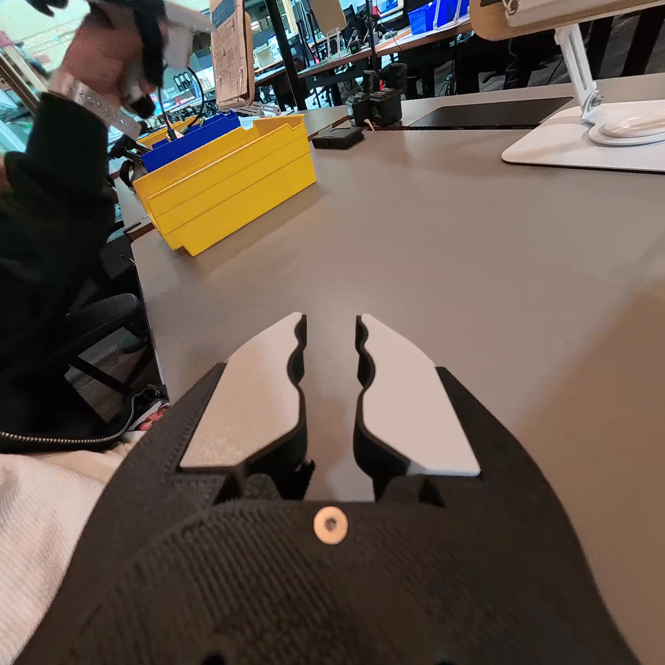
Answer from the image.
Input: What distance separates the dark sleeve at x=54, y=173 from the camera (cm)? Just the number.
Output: 32.3
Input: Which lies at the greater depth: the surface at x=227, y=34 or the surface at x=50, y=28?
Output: surface at x=50, y=28
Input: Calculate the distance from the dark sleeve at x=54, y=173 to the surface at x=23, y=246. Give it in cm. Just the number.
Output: 9.1
